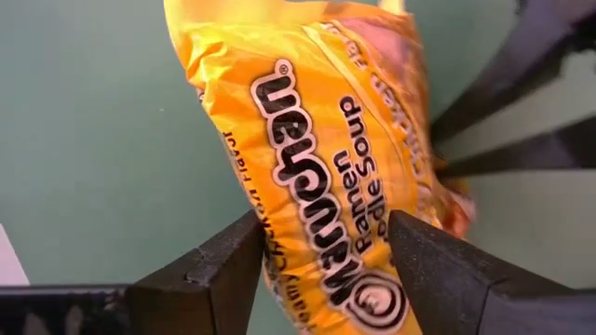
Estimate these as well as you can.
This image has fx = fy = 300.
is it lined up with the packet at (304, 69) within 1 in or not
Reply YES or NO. NO.
